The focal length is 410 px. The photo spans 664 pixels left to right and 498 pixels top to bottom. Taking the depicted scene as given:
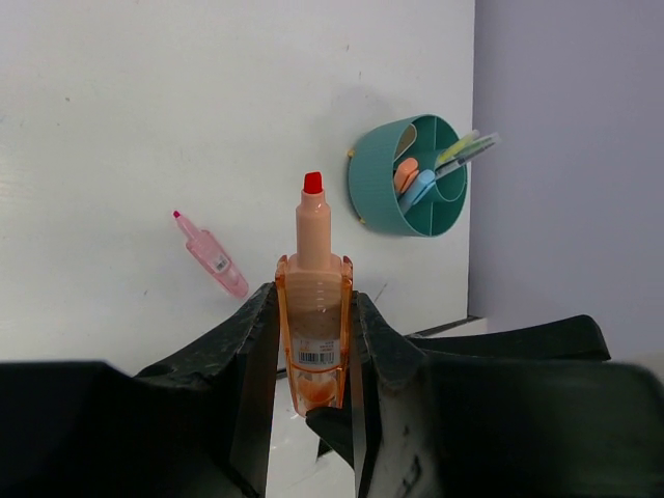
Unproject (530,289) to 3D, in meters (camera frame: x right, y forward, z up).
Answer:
(0.341, 0.697, -0.064)

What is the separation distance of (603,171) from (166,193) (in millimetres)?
605

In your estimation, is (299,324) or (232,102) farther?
(232,102)

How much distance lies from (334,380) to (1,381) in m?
0.137

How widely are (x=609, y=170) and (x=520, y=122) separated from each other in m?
0.164

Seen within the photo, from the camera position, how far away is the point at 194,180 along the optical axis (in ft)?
1.339

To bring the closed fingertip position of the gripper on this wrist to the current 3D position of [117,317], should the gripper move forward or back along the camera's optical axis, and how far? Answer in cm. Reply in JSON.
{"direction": "forward", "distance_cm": 22.2}

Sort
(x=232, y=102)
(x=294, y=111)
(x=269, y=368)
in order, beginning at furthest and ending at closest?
(x=294, y=111) > (x=232, y=102) > (x=269, y=368)

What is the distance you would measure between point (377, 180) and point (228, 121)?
17.5cm

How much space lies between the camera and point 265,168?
1.503 ft

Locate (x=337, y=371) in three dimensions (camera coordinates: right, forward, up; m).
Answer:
(0.002, 0.159, -0.047)

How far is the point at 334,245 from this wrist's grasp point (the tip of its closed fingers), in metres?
0.381

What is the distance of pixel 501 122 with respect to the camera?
714 millimetres

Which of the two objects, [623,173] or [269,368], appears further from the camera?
[623,173]

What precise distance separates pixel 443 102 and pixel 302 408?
605mm

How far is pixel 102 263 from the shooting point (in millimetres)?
361

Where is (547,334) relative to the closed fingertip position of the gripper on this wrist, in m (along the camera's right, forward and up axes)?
(0.106, 0.038, -0.021)

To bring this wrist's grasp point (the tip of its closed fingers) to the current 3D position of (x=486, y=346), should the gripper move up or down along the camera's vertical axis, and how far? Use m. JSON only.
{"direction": "down", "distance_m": 0.027}

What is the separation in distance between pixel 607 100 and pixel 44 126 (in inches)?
27.65

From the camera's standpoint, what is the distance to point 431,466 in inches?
1.57

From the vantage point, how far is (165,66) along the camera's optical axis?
38.3cm

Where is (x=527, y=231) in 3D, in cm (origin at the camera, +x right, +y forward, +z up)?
(33.4, 69.2, 3.6)

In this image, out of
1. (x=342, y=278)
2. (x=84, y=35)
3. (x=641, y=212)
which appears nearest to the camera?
(x=342, y=278)

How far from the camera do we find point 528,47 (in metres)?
0.672

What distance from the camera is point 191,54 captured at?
1.306 feet

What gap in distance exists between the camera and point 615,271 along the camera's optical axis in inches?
23.54

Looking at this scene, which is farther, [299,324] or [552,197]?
[552,197]
